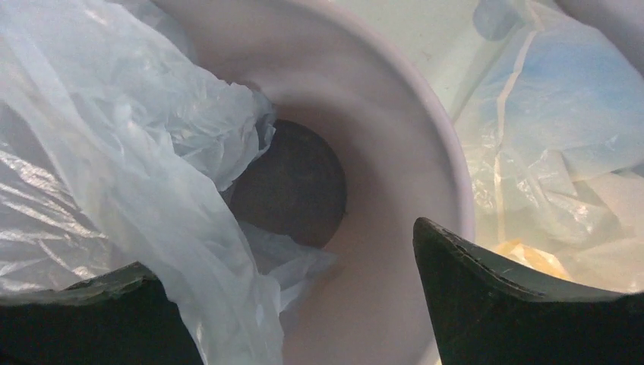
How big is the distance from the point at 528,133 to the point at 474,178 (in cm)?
8.3

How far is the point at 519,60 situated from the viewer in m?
0.383

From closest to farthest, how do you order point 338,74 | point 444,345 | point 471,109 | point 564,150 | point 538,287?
1. point 538,287
2. point 444,345
3. point 338,74
4. point 564,150
5. point 471,109

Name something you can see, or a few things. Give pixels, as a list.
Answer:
- bag [114, 160]

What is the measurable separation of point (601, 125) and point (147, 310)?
417 mm

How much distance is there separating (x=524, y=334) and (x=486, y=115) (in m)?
0.374

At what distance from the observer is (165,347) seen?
0.081m

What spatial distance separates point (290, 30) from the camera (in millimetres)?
174

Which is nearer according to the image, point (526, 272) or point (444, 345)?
point (526, 272)

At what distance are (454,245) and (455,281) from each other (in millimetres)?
11

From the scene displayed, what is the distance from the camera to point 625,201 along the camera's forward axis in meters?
0.322

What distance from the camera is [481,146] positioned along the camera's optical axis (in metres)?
0.396

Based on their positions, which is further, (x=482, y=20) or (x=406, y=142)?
(x=482, y=20)

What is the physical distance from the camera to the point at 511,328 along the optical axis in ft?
0.225

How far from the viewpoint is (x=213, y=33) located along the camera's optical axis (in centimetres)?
18.7

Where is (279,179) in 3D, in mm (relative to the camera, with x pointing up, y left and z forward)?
(4, 54, 393)

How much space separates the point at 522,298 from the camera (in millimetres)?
65

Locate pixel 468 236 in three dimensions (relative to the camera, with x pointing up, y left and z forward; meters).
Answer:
(-0.027, -0.072, 0.163)
